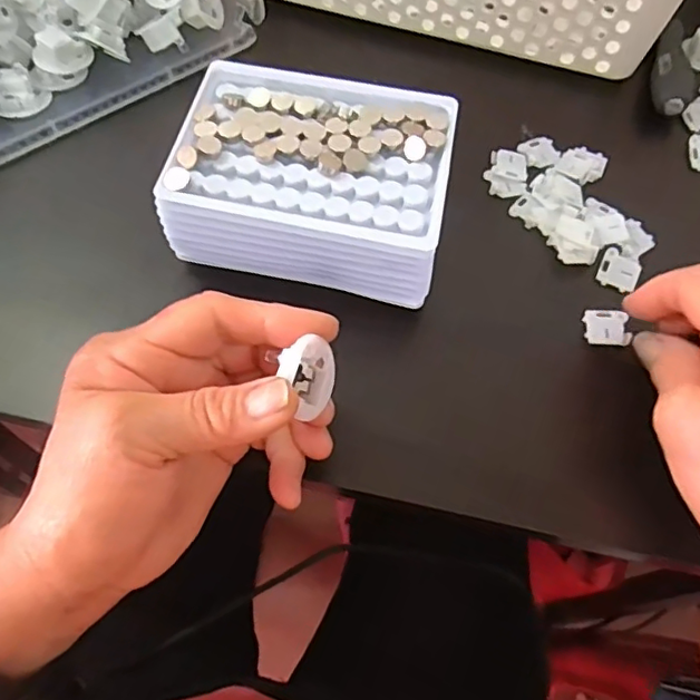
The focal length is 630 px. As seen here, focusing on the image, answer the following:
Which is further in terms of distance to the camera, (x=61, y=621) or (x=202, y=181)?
(x=202, y=181)

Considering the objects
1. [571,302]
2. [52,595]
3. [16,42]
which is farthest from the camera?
[16,42]

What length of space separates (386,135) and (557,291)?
0.12 meters

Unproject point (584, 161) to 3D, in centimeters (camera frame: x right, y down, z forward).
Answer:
(13.9, -11.2, 37.4)

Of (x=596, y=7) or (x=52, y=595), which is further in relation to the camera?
(x=596, y=7)

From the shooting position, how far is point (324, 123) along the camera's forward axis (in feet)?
1.03

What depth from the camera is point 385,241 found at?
0.952ft

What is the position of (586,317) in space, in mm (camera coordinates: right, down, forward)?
(123, -17, 328)

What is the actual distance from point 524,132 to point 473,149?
4.1cm

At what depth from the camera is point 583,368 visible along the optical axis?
12.72 inches

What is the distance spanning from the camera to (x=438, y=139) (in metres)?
0.31

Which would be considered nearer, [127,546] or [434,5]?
[127,546]

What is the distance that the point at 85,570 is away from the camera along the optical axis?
0.22m

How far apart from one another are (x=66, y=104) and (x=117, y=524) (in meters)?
0.28

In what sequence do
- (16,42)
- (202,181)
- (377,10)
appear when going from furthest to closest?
(377,10), (16,42), (202,181)

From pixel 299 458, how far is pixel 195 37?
0.29 metres

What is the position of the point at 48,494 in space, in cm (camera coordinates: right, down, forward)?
(-10.7, 5.1, 22.5)

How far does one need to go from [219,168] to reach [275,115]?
0.04 meters

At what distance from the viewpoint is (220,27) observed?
40.9cm

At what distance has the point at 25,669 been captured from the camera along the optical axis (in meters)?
0.24

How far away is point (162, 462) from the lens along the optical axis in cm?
22.1

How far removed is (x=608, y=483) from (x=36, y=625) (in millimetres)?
252

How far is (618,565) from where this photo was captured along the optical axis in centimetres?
69.1
